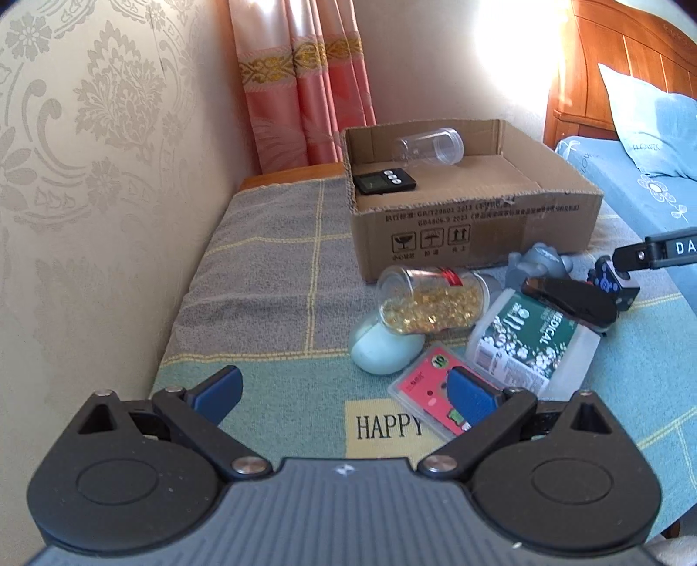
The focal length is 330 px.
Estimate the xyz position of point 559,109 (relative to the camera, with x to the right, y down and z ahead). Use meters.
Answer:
(0.718, -0.616, 0.776)

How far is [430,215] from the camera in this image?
9.57 inches

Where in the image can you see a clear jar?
[427, 146]

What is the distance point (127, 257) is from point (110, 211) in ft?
0.152

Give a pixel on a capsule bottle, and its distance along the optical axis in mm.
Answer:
[431, 301], 206 mm

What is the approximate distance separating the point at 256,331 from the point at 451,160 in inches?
13.42

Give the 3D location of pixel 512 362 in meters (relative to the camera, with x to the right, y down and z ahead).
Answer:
(0.104, 0.043, 0.180)

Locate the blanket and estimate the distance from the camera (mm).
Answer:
(270, 270), 316 mm

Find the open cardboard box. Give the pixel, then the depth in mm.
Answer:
(479,231), 256 mm

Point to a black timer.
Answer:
[384,181]

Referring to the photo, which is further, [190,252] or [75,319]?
[190,252]

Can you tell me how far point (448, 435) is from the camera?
0.596 feet

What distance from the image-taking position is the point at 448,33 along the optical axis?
0.787m

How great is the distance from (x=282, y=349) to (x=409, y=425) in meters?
0.118

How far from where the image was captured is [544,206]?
239 millimetres

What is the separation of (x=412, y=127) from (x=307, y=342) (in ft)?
1.125

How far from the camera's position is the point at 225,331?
27.2 centimetres

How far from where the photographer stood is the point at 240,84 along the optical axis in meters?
0.496

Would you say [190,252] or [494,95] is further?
[494,95]

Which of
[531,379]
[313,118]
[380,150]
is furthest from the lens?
[313,118]

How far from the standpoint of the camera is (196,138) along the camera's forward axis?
0.370 m

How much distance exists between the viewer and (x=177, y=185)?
332mm
